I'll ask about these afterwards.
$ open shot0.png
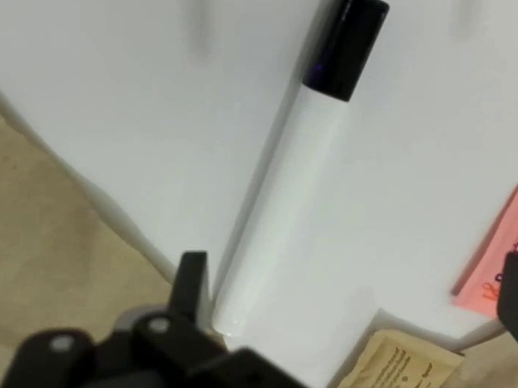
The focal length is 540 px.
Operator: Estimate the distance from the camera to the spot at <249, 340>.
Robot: ~23.8 centimeters.
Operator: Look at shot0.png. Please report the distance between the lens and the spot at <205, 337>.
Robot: ~11.1 centimeters.
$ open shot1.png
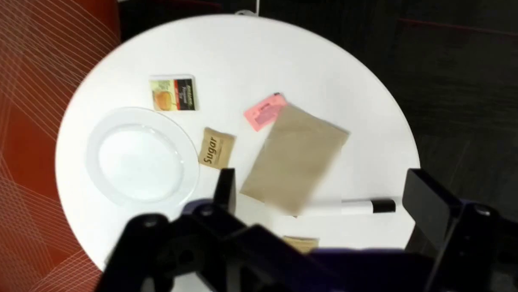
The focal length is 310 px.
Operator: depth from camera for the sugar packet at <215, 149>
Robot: ~48.1 centimeters.
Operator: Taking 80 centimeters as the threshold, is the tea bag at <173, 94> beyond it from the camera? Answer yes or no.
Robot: No.
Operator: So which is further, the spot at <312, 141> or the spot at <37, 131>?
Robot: The spot at <37, 131>.
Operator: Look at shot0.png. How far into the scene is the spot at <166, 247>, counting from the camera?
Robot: ~21.8 centimeters.
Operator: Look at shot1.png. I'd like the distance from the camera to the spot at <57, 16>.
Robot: ~69.5 centimeters.
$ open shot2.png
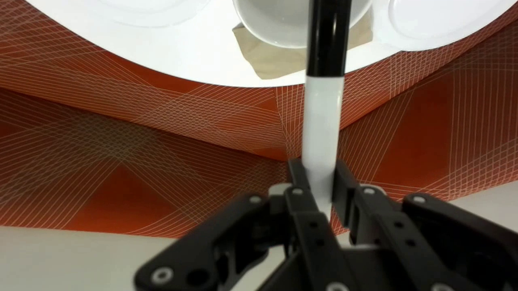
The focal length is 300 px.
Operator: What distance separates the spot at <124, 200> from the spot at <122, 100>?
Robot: ~29.6 centimeters.
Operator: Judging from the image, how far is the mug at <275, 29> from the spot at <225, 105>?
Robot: ~67.1 centimeters.
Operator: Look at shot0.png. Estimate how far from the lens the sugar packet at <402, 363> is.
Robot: ~24.6 centimeters.
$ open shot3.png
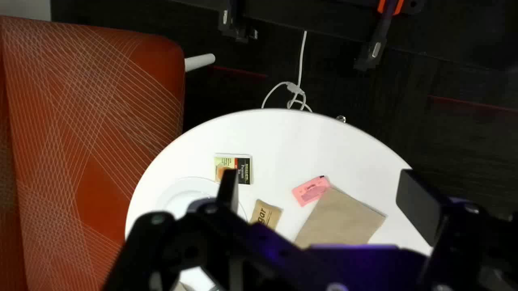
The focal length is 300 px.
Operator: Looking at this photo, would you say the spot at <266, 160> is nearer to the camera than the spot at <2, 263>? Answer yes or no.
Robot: Yes.
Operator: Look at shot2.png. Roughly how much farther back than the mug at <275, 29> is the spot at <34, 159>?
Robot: ~50.4 centimeters.
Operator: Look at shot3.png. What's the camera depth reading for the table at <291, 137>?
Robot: ~48.0 centimeters.
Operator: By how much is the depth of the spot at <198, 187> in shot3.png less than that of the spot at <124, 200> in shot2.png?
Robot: 35.0 centimeters.
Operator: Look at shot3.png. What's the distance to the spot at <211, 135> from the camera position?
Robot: ~50.3 centimeters.
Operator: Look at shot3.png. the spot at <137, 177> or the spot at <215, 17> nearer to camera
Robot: The spot at <137, 177>.
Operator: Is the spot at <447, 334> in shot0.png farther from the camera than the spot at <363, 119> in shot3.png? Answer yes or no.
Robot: No.
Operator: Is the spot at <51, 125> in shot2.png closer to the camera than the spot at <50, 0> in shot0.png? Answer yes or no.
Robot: No.
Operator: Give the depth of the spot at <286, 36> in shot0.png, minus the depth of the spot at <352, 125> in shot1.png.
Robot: -26.2 centimeters.
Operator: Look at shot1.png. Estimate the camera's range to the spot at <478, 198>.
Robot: ~140.4 centimeters.
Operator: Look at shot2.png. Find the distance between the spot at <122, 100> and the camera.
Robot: ~87.0 centimeters.
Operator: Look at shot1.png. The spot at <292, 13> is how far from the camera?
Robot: ~115.0 centimeters.
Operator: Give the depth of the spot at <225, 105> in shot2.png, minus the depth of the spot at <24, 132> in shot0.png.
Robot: 73.9 centimeters.
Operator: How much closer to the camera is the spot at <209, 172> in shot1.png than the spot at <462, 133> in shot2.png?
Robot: 31.1 centimeters.
